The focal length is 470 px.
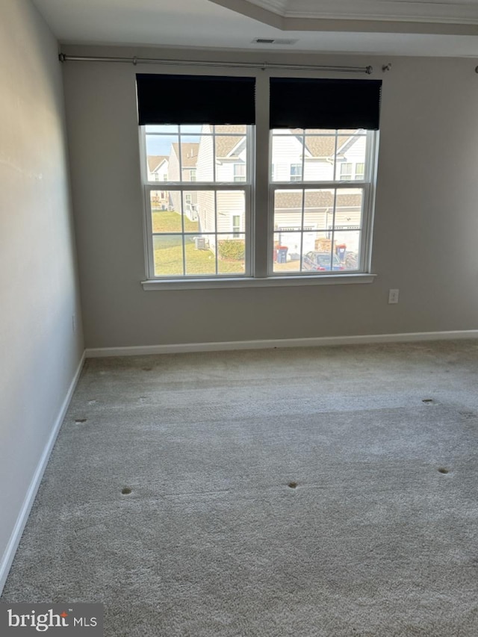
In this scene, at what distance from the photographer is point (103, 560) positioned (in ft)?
5.84

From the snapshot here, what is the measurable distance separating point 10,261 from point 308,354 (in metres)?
2.57

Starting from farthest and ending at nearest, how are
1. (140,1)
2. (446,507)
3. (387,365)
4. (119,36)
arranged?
1. (387,365)
2. (119,36)
3. (140,1)
4. (446,507)

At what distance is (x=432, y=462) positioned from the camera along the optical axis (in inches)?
95.3

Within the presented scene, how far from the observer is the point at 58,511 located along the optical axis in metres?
2.05

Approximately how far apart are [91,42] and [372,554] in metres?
3.50

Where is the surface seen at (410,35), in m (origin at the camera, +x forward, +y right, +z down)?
(3.14, 1.14, -1.88)

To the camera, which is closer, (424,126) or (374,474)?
(374,474)

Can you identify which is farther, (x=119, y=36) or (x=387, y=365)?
(x=387, y=365)

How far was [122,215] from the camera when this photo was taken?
144 inches

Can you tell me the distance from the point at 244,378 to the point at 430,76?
9.15ft

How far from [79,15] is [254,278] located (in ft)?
7.01

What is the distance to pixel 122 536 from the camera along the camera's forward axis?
1.90 metres

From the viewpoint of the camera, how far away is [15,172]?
2.10 metres

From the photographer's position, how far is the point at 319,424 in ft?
9.18

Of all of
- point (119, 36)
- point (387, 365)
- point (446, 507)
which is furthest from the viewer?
point (387, 365)

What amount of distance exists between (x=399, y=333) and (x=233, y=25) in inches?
109

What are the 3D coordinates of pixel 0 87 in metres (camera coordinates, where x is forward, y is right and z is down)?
(1.95, -0.98, -0.95)

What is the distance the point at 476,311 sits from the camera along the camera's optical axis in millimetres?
4328

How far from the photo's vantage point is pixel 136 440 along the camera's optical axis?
2.62 m

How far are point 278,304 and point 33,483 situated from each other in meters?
2.43

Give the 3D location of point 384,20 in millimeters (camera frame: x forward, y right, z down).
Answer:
(3039, 931, -1910)

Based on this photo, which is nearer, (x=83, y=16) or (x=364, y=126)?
(x=83, y=16)
